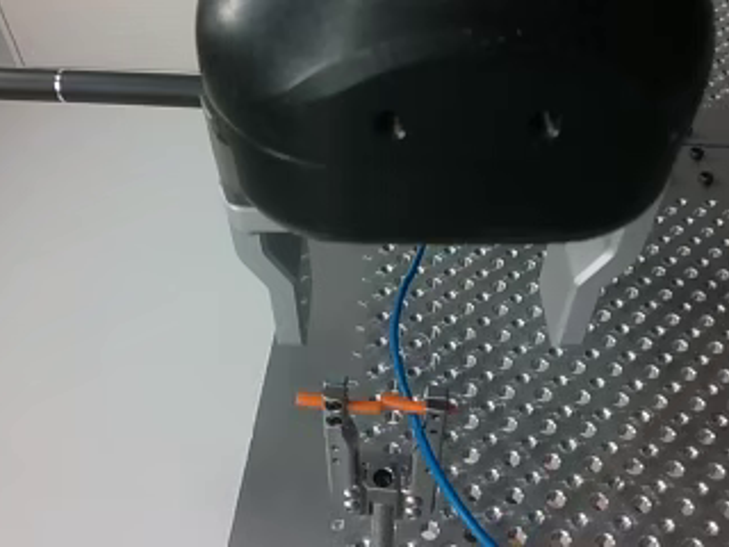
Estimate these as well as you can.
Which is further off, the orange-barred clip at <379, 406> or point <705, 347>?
point <705, 347>

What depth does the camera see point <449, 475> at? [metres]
0.340 m

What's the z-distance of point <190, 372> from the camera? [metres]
0.391 m

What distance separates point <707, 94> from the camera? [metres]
0.578 m

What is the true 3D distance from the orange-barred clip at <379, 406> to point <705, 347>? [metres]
0.287 m

